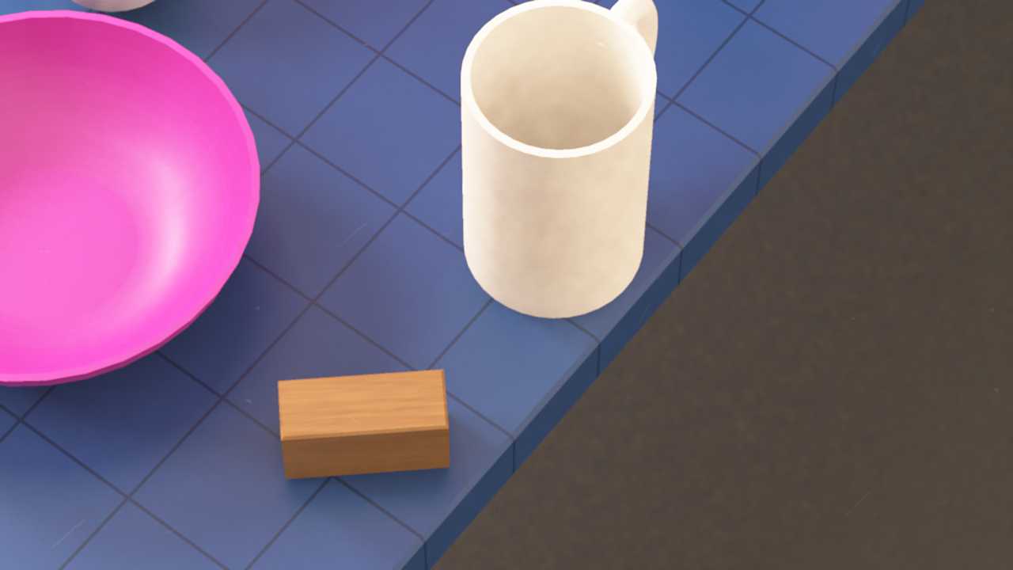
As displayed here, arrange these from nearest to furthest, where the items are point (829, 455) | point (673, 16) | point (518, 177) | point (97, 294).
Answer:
point (518, 177) < point (97, 294) < point (673, 16) < point (829, 455)

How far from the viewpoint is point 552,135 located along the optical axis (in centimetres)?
116.1

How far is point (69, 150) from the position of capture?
118.2 cm

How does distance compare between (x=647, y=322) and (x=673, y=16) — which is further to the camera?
(x=647, y=322)

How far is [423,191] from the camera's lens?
1.18m

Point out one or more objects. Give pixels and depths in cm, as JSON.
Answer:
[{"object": "block", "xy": [364, 423], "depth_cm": 108.7}]

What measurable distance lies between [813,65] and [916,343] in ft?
2.22

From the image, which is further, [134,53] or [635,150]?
[134,53]

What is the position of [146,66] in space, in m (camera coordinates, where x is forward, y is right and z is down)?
(1.171, -0.140, -0.085)

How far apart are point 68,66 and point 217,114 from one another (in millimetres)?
68

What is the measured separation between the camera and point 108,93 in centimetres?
118.0

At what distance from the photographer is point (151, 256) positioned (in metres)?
1.16

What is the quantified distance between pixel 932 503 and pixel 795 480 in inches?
3.26

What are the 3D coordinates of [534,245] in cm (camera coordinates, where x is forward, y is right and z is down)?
(110.6, 1.0, -1.5)

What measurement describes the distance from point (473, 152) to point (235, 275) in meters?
0.13

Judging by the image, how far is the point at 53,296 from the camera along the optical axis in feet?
3.77

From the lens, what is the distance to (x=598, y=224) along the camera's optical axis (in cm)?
109.9

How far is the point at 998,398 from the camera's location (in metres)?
1.84
